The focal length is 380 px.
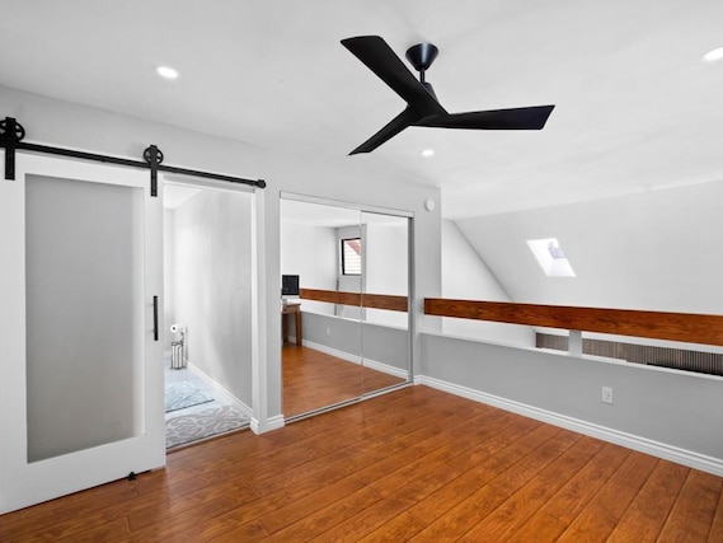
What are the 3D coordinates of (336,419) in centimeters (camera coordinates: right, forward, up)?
(-22, 338, -133)

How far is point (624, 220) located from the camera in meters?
5.08

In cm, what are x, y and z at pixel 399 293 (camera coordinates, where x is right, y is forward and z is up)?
(45, 432, -25)

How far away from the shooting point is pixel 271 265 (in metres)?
3.19

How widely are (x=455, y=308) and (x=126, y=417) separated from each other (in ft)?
9.95

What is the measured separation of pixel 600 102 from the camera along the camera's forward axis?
91.2 inches

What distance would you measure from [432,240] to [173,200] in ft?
11.8

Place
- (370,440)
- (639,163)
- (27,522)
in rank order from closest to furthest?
1. (27,522)
2. (370,440)
3. (639,163)

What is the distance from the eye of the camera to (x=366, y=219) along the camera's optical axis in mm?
3995

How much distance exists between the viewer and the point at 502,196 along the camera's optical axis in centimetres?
505

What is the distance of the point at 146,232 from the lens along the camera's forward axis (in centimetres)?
261

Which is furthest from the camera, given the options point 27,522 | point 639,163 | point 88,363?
point 639,163

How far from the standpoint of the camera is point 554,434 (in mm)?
2965

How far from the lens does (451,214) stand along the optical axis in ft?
21.4

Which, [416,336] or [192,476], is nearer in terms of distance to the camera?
[192,476]

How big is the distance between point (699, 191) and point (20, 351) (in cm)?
631

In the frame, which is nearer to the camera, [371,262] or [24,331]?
[24,331]

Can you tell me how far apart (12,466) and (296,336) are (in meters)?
2.09

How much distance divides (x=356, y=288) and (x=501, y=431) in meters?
1.91

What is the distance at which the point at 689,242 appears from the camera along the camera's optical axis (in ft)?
15.6

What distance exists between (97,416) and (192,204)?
302 cm

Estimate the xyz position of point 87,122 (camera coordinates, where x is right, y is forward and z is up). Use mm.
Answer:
(-1725, 2433, 936)

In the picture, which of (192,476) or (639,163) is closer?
(192,476)
